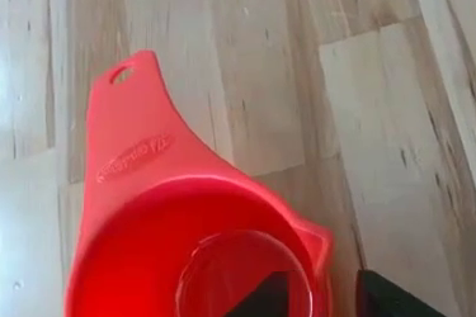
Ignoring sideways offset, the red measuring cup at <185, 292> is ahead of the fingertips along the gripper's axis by 32 millimetres.
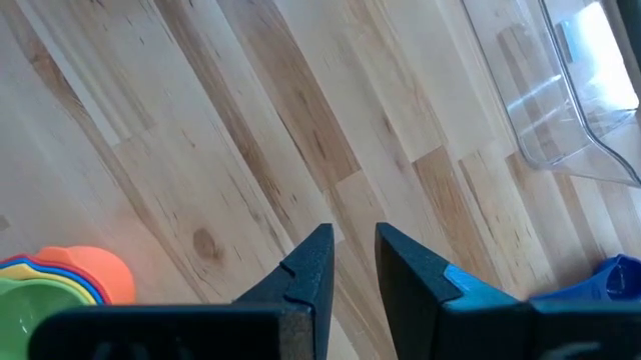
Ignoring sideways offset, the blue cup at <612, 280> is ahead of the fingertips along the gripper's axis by 192 millimetres.
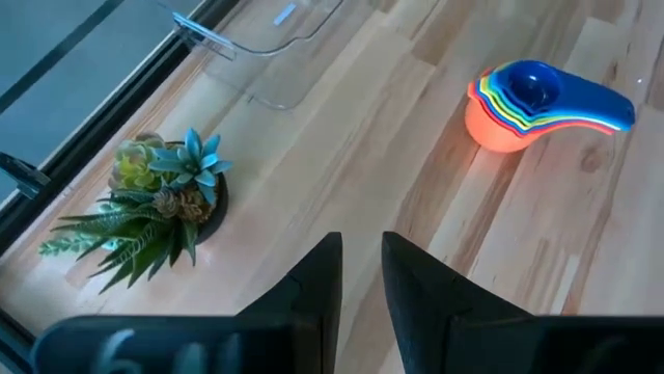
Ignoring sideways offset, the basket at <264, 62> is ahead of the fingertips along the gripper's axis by 346 millimetres.
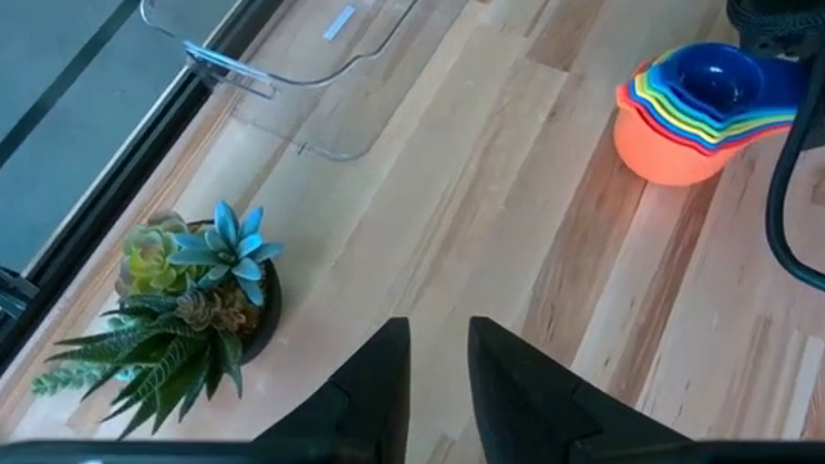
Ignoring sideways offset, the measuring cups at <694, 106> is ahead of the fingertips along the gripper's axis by 214 millimetres.
